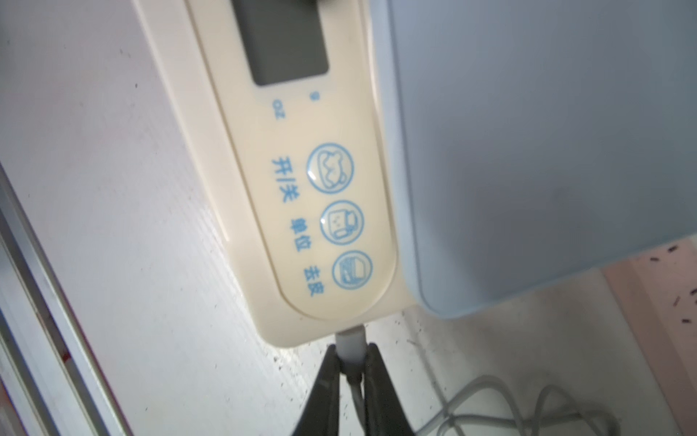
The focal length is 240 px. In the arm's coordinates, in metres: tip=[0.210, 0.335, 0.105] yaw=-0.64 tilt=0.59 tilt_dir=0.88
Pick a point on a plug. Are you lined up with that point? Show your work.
Plug: at (350, 340)
Spot straight below the gripper: (351, 355)
Error right in the image ~ -0.001 m
Error up in the image ~ 0.011 m
Image right, in the arm's axes = (cos(yaw), sin(yaw)) = (cos(-0.64), sin(-0.64)) = (0.802, -0.597)
Image up, in the arm's axes = (-sin(yaw), cos(yaw)) = (0.597, 0.802)
Move = error right * image right + error up * image up = -0.001 * (0.802, -0.597) + 0.011 * (0.597, 0.802) = (0.006, 0.009) m
Goal = tip + move = (0.210, 0.335) + (0.006, 0.009) = (0.216, 0.344) m
Distance to move = sqrt(0.006**2 + 0.009**2) = 0.011 m
Lined up (within 0.02 m)? 0.011 < 0.02, so yes
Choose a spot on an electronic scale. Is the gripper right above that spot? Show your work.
Electronic scale: at (324, 196)
Spot straight below the gripper: (351, 355)
Error right in the image ~ -0.009 m
Error up in the image ~ 0.051 m
Image right, in the arm's axes = (cos(yaw), sin(yaw)) = (cos(-0.64), sin(-0.64)) = (0.802, -0.597)
Image up, in the arm's axes = (-sin(yaw), cos(yaw)) = (0.597, 0.802)
Move = error right * image right + error up * image up = -0.009 * (0.802, -0.597) + 0.051 * (0.597, 0.802) = (0.023, 0.046) m
Goal = tip + move = (0.210, 0.335) + (0.023, 0.046) = (0.233, 0.381) m
Distance to move = sqrt(0.023**2 + 0.046**2) = 0.051 m
Lined up (within 0.02 m)? 0.051 >= 0.02, so no
